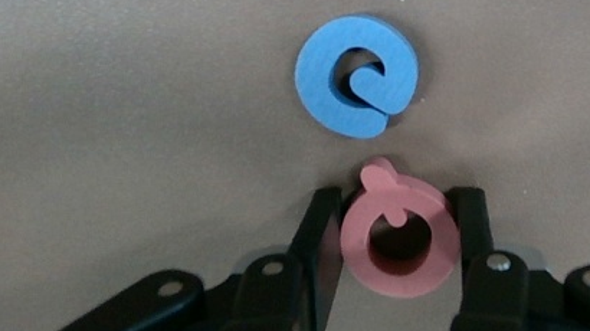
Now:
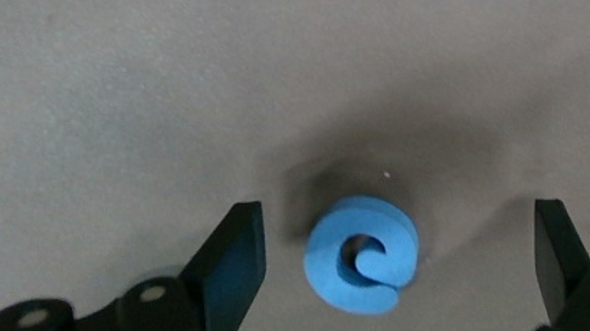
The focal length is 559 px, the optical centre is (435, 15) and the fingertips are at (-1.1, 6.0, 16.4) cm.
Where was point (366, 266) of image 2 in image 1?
[360, 84]
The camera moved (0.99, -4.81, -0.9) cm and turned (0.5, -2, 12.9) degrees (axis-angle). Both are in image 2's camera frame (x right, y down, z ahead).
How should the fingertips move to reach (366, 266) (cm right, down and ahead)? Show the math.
Same point in image 1: (360, 84)
Lens distortion: small
Without the rotation = (360, 84) rotated by (-0.5, 2, -12.9) degrees = (397, 101)
Disparity in y = 101 - 266 = -165 px
Pixels from centre = 101 - 15 = 86 px
Depth = (focal length * move down - pixels from centre * move ahead) / disparity = (559 * (-4.81) - 86 * (-0.9)) / (-165) = (-2688.79 - (-77.4)) / (-165) = -2611.39 / (-165) = 15.8 cm
Right of the camera = (x - centre x) * depth / focal length = (366 - 435) * 15.8 / 559 = -2.0 cm
Down from the camera = (y - centre y) * depth / focal length = (266 - 15) * 15.8 / 559 = 7.1 cm
From the fingertips = (right, down, depth) - fingertips = (-2.0, 7.1, 15.8) - (-1.1, 6.0, 16.4) = (-0.9, 1.1, -0.6) cm
Between the fingers? maybe
